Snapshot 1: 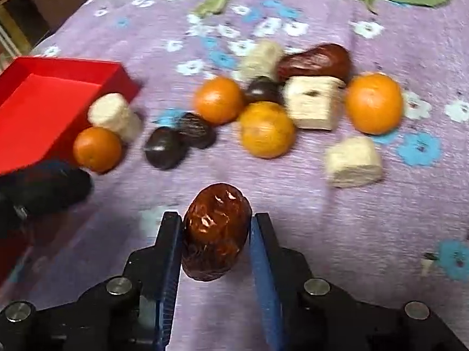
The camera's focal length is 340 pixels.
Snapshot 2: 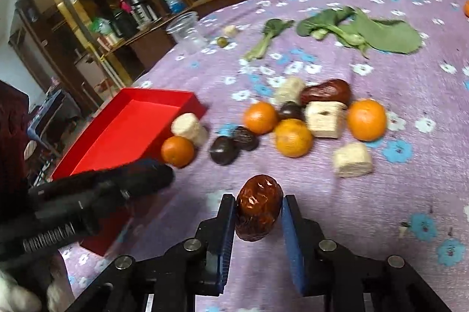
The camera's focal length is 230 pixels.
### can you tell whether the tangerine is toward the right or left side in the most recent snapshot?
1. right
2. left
1.

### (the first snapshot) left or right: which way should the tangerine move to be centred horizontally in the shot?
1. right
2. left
2.

